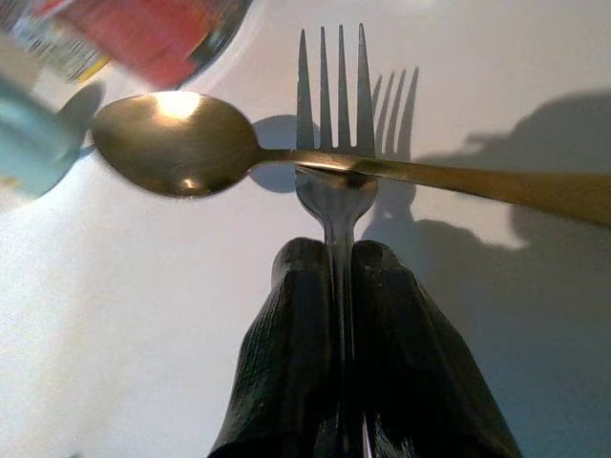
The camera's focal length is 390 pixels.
**Find the distance between pixel (284, 26) and the camera.
(A) 9.2 inches (B) 16.5 inches (C) 29.6 inches**
(A) 9.2 inches

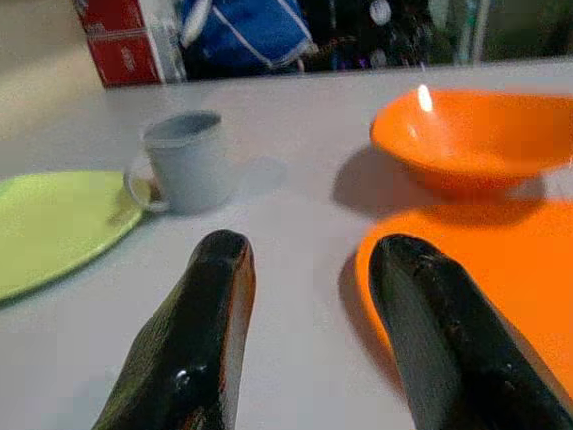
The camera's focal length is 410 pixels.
**Find the distance between pixel (138, 5) and the camera.
(A) 14.4 inches (B) 31.2 inches (C) 6.7 inches (D) 67.5 inches**
(B) 31.2 inches

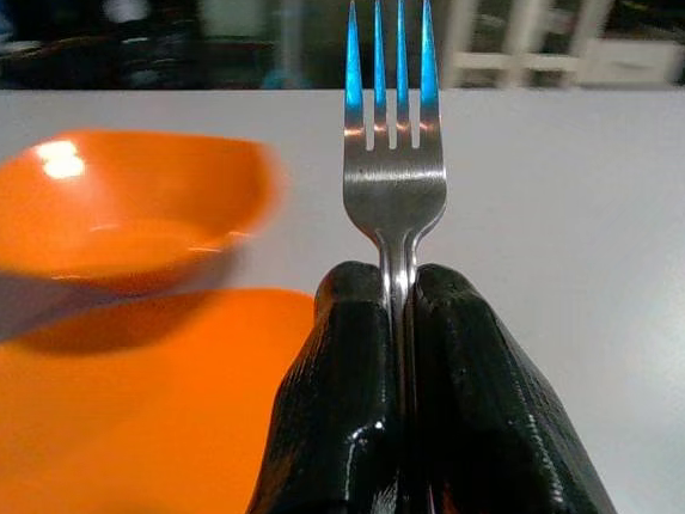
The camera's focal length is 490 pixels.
**Find the distance between pixel (105, 350) and the camera.
(A) 9.7 inches (B) 16.1 inches (C) 5.9 inches (D) 3.5 inches**
(A) 9.7 inches

